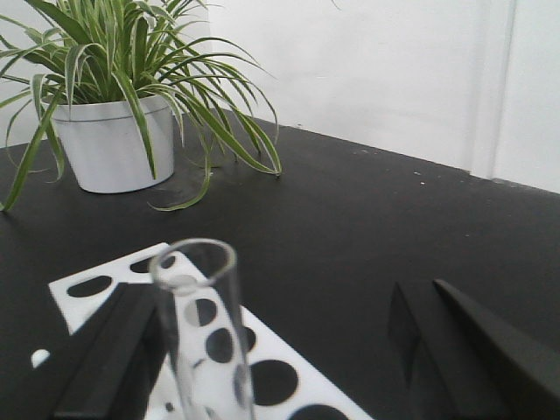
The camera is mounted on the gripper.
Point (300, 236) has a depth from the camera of 47.8 centimeters.
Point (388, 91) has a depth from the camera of 68.8 centimeters.
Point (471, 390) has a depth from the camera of 7.6 centimeters.
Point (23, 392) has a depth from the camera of 7.2 centimeters.
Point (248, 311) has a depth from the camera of 35.8 centimeters.
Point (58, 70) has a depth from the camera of 51.5 centimeters.
